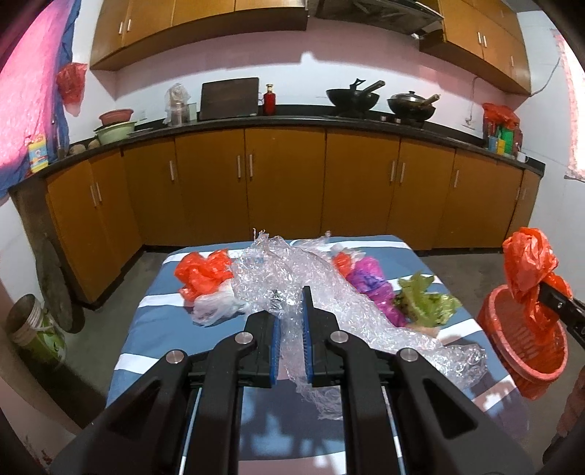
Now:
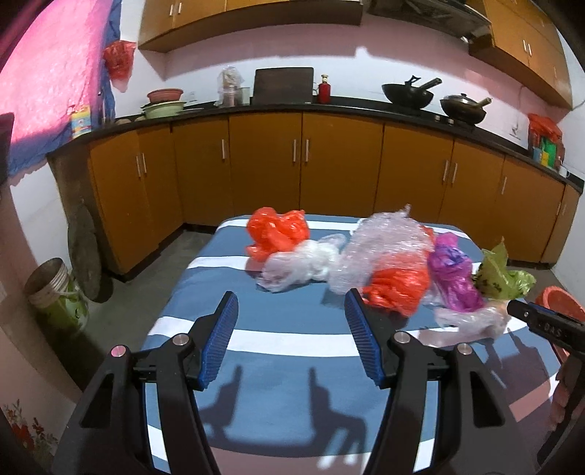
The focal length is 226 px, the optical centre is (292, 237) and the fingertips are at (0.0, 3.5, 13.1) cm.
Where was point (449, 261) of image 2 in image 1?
[365, 287]
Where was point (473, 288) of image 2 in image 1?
[393, 311]
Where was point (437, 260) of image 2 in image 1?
[354, 287]
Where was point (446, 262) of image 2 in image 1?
[363, 289]
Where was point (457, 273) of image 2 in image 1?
[375, 298]
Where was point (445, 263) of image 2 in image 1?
[361, 289]
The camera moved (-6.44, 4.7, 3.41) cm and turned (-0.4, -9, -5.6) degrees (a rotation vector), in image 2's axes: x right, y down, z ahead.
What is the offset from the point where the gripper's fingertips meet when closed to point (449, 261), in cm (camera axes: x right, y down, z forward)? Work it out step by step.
In image 1: (365, 287)
Lens distortion: too large to triangulate
Estimated depth ~ 23.6 cm
Right of the camera ~ 20.0 cm
Down from the camera ~ 3.0 cm
From the fingertips = (right, down, depth) - fingertips = (20.0, 3.0, 23.6) - (0.0, 3.5, 13.1) = (20.0, -0.5, 10.5) cm
Is that point where the fingertips would close? no
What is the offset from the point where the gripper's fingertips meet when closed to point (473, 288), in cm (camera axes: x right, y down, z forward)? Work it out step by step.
In image 1: (393, 311)
Lens distortion: too large to triangulate
Estimated depth ~ 21.7 cm
Right of the camera ~ 23.4 cm
Down from the camera ~ 6.7 cm
From the fingertips = (right, down, depth) - fingertips = (23.4, 6.7, 21.7) - (0.0, 3.5, 13.1) = (23.4, 3.2, 8.6) cm
Is that point where the fingertips would close? no
